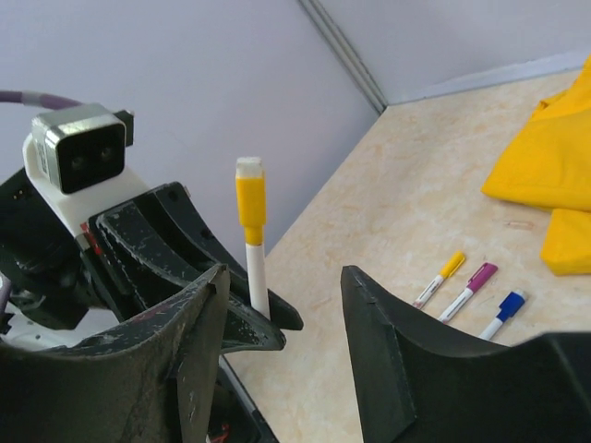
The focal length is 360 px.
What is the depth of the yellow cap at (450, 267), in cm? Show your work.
Real span ≈ 3.8 cm
Edges: (443, 276), (462, 253)
Span in the image = √((462 − 443)² + (276 − 253)²) = 30 px
Depth = focal length × real span ÷ span in the image = 360 × 3.8 ÷ 30 = 45.6 cm
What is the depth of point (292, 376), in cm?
53.1
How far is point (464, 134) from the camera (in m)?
0.638
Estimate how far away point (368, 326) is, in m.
0.102
